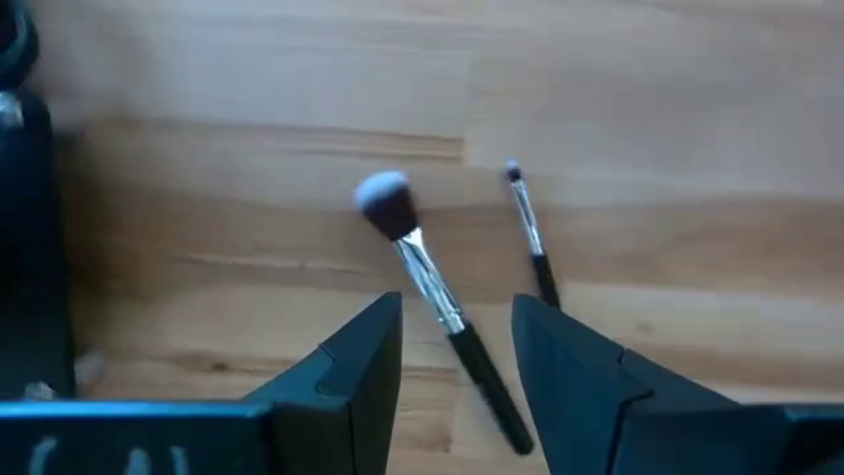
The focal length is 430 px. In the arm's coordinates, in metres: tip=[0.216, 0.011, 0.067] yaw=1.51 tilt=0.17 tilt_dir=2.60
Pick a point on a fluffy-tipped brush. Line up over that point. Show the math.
Fluffy-tipped brush: at (422, 279)
Where the gripper would land: (437, 255)
Error right in the picture ≈ -0.006 m
Error up in the picture ≈ -0.010 m
Picture right, in the arm's axes = (cos(yaw), sin(yaw)) = (cos(1.51), sin(1.51)) = (0.061, 0.998)
Picture up, in the arm's axes = (-sin(yaw), cos(yaw)) = (-0.998, 0.061)
Move = error right × picture right + error up × picture up = -0.006 × (0.061, 0.998) + (-0.010) × (-0.998, 0.061) = (0.010, -0.007) m
New position = tip + move = (0.216, 0.011) + (0.010, -0.007) = (0.226, 0.004) m
Length of the move = √(0.010² + (-0.007)²) = 0.012 m
Lined up already (within 0.02 m)? 0.012 < 0.02, so yes
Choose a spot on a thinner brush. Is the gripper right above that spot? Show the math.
Thinner brush: at (536, 247)
Where the gripper would land: (437, 255)
Error right in the picture ≈ 0.040 m
Error up in the picture ≈ 0.003 m
Picture right, in the arm's axes = (cos(yaw), sin(yaw)) = (cos(1.51), sin(1.51)) = (0.061, 0.998)
Picture up, in the arm's axes = (-sin(yaw), cos(yaw)) = (-0.998, 0.061)
Move = error right × picture right + error up × picture up = 0.040 × (0.061, 0.998) + 0.003 × (-0.998, 0.061) = (-0.001, 0.040) m
New position = tip + move = (0.216, 0.011) + (-0.001, 0.040) = (0.215, 0.051) m
Length of the move = √((-0.001)² + 0.040²) = 0.040 m
Lined up (within 0.02 m)? 0.040 ≥ 0.02, so no
